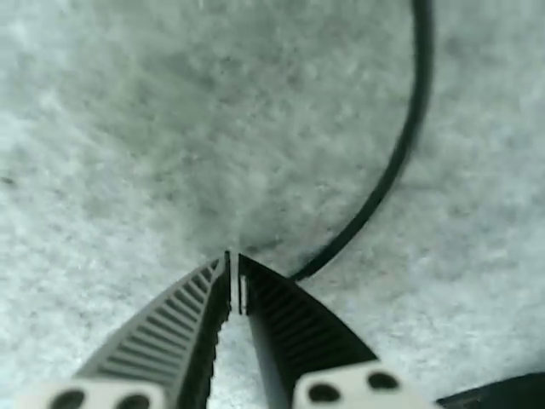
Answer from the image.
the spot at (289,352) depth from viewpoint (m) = 0.08
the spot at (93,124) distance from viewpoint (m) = 0.09
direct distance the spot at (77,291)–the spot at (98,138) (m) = 0.07
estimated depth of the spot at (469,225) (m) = 0.12
